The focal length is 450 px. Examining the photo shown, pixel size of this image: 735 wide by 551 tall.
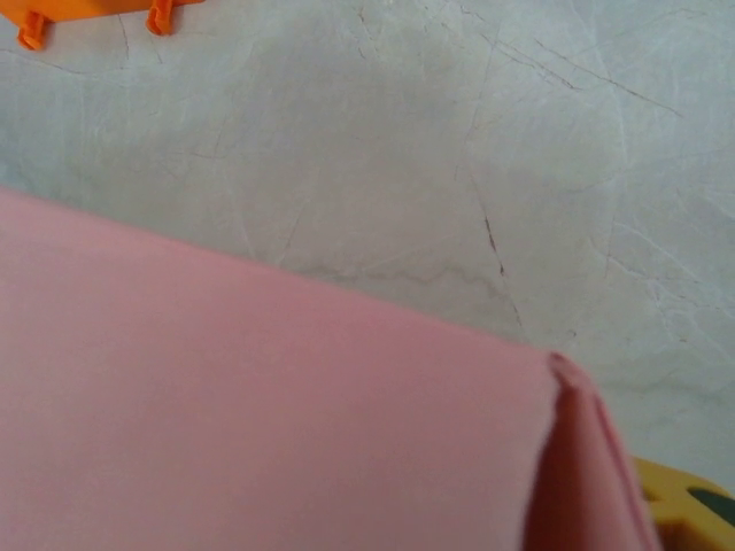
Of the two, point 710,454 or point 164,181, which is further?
point 164,181

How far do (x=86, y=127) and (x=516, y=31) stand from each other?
0.539 ft

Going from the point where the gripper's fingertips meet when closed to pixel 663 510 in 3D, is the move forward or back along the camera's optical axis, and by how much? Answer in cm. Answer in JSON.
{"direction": "back", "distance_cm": 3.5}

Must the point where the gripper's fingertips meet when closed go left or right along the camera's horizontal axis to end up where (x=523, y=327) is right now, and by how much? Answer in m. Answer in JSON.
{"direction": "right", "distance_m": 0.043}

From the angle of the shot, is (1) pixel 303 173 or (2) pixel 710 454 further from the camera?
(1) pixel 303 173

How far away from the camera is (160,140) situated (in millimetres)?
168

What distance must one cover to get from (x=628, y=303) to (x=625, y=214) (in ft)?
0.08

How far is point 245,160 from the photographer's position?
157 millimetres

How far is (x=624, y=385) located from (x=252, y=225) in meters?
0.12

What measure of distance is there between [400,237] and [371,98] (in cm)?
5.0

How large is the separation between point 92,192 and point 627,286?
0.18 metres

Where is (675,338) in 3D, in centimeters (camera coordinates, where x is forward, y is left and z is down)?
(11.4, -8.0, 1.6)

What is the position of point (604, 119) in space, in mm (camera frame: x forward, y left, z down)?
(130, -70, -46)

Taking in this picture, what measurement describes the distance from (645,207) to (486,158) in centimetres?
4.5

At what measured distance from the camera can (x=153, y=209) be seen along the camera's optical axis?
162 mm

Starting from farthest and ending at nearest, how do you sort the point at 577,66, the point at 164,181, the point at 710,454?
the point at 164,181, the point at 577,66, the point at 710,454

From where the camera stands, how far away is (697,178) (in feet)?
0.40

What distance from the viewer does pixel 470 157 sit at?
13.7 centimetres

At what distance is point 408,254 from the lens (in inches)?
5.33

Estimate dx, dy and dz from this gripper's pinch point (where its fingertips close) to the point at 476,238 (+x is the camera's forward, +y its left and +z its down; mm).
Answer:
(39, -32, -46)

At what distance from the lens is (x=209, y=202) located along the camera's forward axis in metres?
0.16

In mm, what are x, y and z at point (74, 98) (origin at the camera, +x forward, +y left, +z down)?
(184, 118, -74)

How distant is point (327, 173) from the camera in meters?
0.15

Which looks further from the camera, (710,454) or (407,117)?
(407,117)

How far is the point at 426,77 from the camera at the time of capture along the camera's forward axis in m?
0.15

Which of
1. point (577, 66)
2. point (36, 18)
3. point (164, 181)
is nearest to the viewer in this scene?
point (577, 66)

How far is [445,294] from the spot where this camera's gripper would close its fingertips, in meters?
0.05
